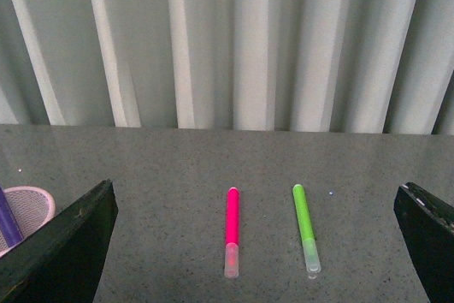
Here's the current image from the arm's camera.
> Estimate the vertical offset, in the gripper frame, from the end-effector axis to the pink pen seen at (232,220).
Down by 0.261 meters
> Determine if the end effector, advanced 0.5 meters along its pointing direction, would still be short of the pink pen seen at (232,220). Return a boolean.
False
